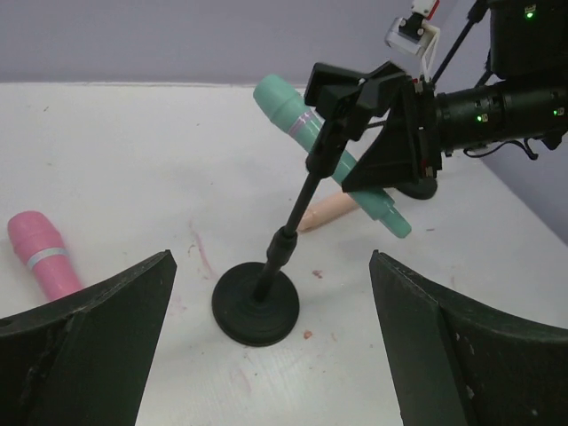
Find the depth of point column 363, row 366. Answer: about 42.3 cm
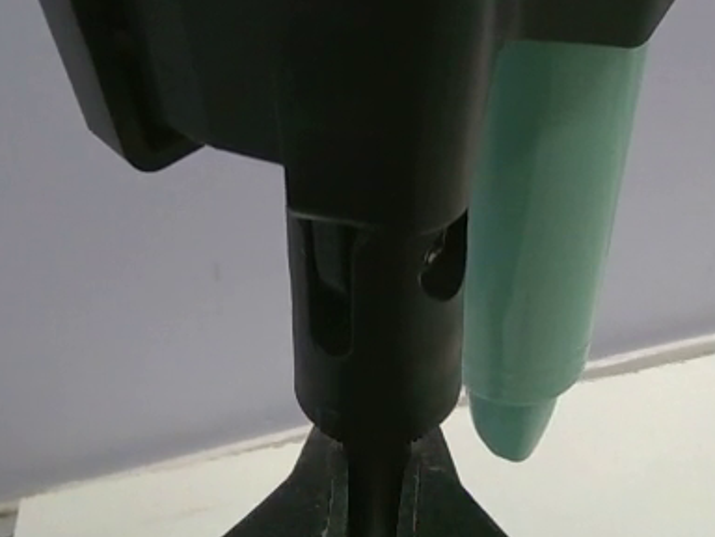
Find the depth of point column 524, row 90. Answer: about 10.8 cm
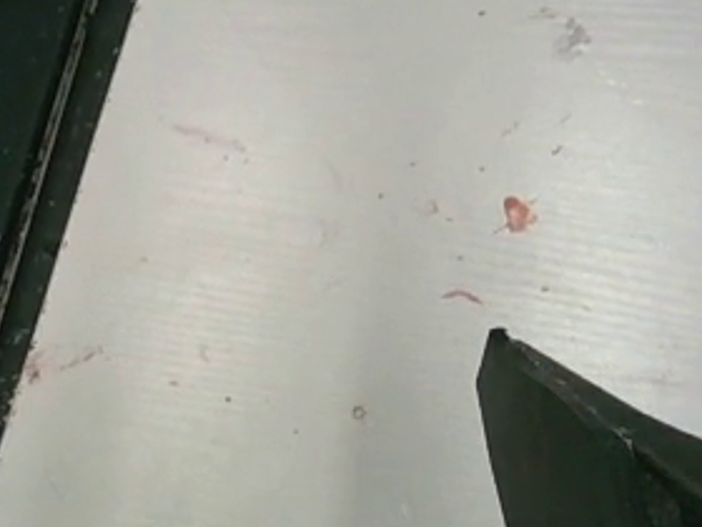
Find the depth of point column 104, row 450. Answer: about 32.1 cm
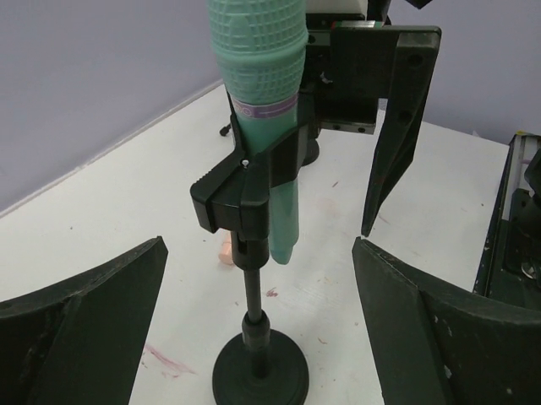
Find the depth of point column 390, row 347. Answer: about 10.5 cm
